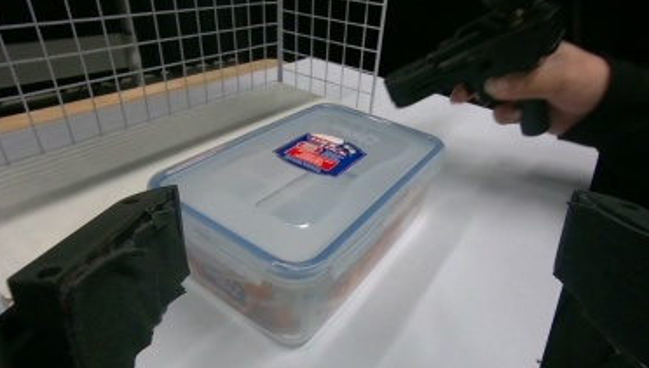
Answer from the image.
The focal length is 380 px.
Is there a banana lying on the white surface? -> No, there isn't.
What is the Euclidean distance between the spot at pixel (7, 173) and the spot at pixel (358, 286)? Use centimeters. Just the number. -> 29.5
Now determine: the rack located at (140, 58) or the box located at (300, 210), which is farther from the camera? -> rack
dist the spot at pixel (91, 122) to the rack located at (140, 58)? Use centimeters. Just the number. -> 12.7
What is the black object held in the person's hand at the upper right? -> A handgun or a replica of one
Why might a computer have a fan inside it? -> A fan moves air over the hot parts to keep them from overheating.
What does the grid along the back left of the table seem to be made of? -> It seems to be made of metal wire.
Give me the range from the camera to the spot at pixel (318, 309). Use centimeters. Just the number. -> 20.3
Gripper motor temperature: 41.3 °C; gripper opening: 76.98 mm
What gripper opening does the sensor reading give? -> The gripper opening is given as 76.98 mm.
